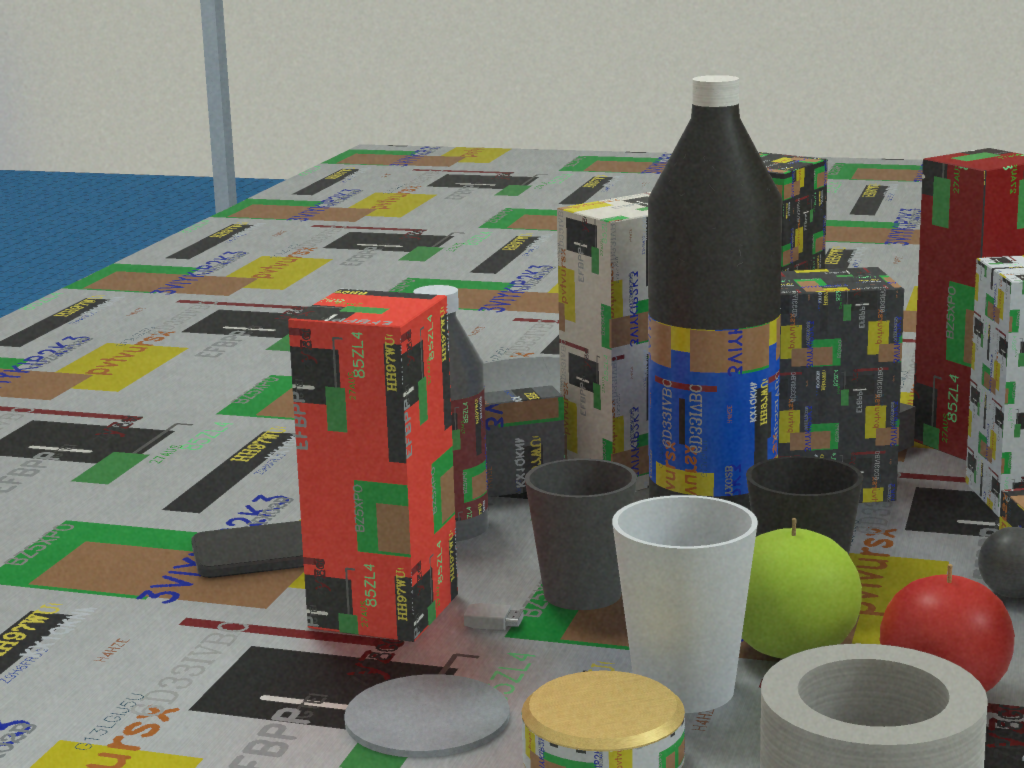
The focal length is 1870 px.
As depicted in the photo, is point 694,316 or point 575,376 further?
point 575,376

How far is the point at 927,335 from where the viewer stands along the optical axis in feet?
4.675

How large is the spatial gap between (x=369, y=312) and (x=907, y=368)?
69.3 centimetres

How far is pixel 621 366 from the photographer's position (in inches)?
52.49

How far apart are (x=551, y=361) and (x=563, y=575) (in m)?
0.431

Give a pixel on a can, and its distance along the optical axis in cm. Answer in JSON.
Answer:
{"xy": [603, 723], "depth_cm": 95.3}

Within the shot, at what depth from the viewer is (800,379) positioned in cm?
130.3

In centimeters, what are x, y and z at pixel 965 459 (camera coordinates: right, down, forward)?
(34.3, 5.7, 141.4)

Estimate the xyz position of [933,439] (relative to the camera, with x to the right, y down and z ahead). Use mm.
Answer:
(325, 43, 1440)

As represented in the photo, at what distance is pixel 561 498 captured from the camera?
114.1cm

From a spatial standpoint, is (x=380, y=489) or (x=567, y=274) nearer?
(x=380, y=489)

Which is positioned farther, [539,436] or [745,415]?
[539,436]

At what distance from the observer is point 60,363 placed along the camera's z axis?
1728 mm

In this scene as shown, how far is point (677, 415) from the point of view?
1.237m

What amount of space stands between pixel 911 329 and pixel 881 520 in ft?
1.635

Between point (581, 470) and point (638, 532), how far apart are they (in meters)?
0.147

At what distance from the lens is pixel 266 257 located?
2116mm

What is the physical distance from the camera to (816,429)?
1316 millimetres
